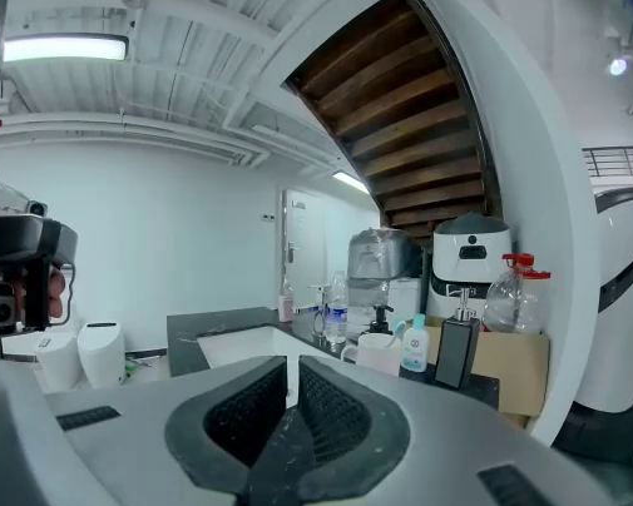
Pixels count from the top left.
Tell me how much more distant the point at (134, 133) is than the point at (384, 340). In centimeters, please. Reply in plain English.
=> The additional distance from the camera to the point at (134, 133), beyond the point at (384, 340), is 107 centimeters.
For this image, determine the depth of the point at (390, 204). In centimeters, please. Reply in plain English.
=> The point at (390, 204) has a depth from the camera of 231 centimeters.
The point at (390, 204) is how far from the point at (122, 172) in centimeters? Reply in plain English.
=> The straight-line distance between the point at (122, 172) and the point at (390, 204) is 327 centimeters.
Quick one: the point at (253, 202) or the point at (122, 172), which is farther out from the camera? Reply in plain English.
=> Of the point at (122, 172) and the point at (253, 202), the one with the larger depth is the point at (253, 202).
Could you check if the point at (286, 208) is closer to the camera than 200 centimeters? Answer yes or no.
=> no
